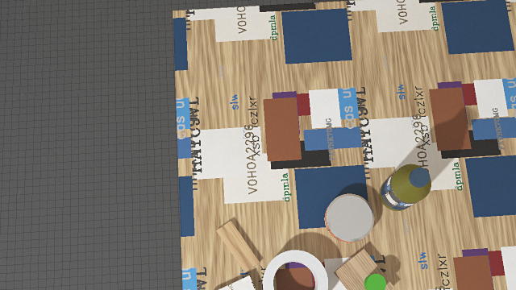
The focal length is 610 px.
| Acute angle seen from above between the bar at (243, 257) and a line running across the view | 55 deg |
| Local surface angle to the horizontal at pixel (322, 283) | 0 deg |
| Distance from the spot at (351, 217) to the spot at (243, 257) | 8.1in |
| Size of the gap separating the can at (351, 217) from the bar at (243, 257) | 5.3in |
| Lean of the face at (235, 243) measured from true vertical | 90 deg |
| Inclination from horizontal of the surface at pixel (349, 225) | 0 deg |
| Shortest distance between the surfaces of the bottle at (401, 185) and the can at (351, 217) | 1.1in |
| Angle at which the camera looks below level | 76 deg |
